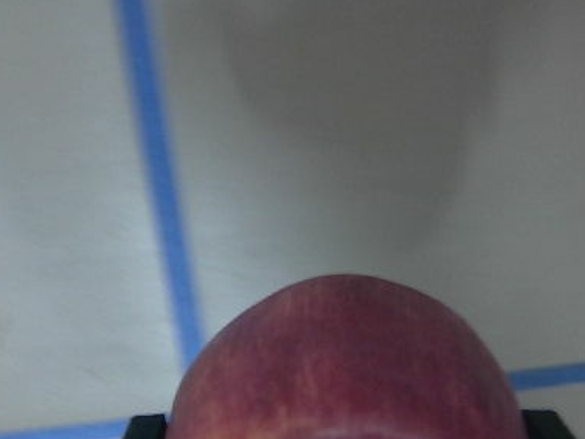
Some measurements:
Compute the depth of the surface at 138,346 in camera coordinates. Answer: 27.7 centimeters
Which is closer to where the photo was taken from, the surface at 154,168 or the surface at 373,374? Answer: The surface at 373,374
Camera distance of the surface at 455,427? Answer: 12.1 centimeters
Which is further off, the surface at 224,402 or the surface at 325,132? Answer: The surface at 325,132
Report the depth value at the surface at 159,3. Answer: 22.4 centimeters
